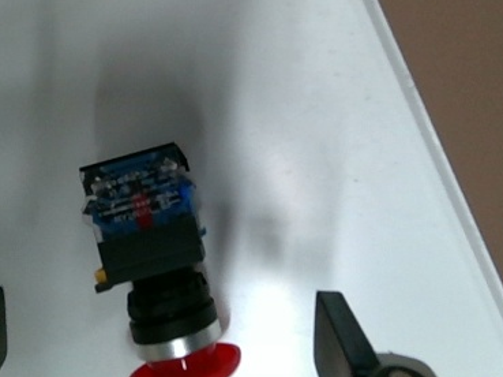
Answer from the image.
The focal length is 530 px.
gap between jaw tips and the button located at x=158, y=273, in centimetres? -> Distance from the claw tips to the button located at x=158, y=273 is estimated at 0.9 centimetres.
